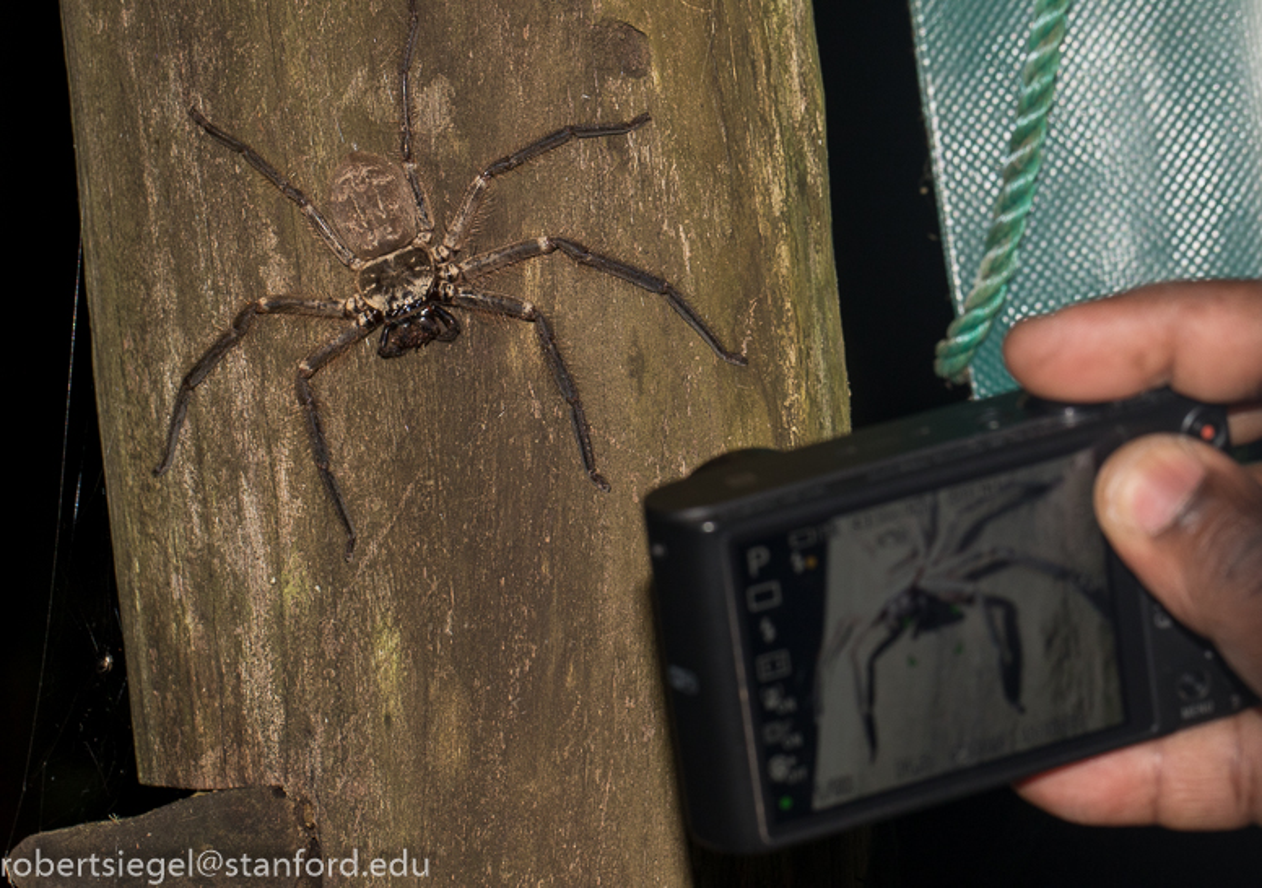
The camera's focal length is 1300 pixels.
How much is the width of the camera screen, in cm? Digits only. Answer: 5.9
Depth to the camera screen, please. I need it in cm. Digits only. Answer: 20.2
Estimate how far the camera screen located at [934, 636] lies from the digital camera located at [913, 615] in the physical scene. I need it in cm. Digits only. Answer: 0.5
Quick question, how long is the digital camera, in cm? Digits only. Answer: 9.3
